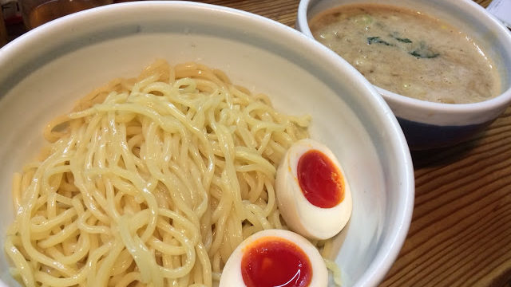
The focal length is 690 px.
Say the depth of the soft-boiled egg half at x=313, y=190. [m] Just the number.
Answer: 0.329
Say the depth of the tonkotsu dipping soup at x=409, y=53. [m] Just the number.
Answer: 0.439
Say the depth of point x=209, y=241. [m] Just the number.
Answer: 0.325
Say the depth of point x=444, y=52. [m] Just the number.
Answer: 0.446
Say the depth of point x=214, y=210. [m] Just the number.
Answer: 0.335
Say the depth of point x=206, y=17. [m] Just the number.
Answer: 0.350
